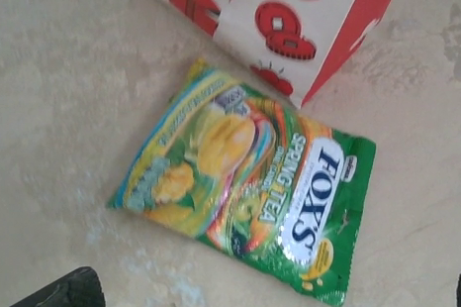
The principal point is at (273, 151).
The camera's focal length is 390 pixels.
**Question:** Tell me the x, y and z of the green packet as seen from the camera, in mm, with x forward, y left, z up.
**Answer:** (256, 17, -18)

